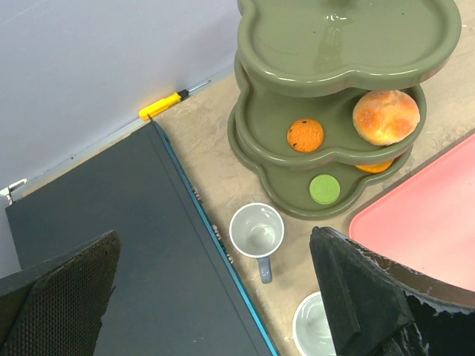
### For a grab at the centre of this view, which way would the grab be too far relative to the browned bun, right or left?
left

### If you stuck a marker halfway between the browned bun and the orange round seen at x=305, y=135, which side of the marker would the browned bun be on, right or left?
right

